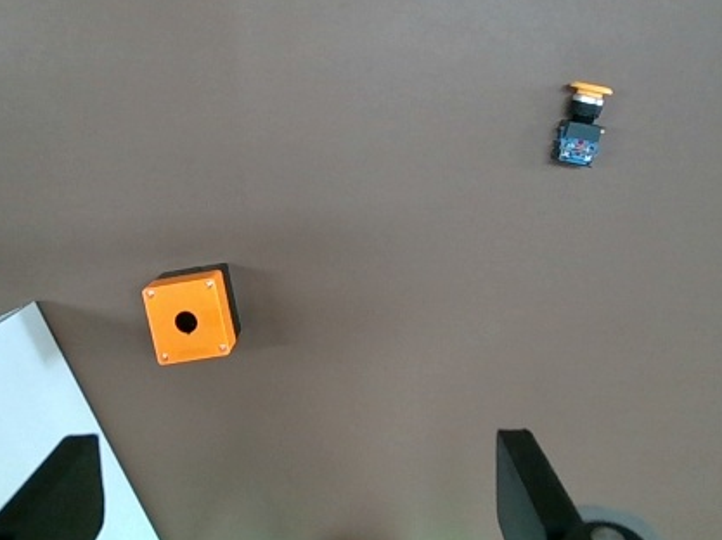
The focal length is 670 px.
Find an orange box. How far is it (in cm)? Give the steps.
Location: (191, 302)
Endpoints: (150, 324), (234, 306)
Size in the image = sqrt((234 - 150)^2 + (324 - 306)^2) = 86 px
True size ≈ 8.2 cm
Distance = focal length * true size / size in the image = 670 * 8.2 / 86 = 63.9 cm
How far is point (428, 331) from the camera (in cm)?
69.6
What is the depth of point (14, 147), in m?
0.682
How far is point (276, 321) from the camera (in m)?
0.701
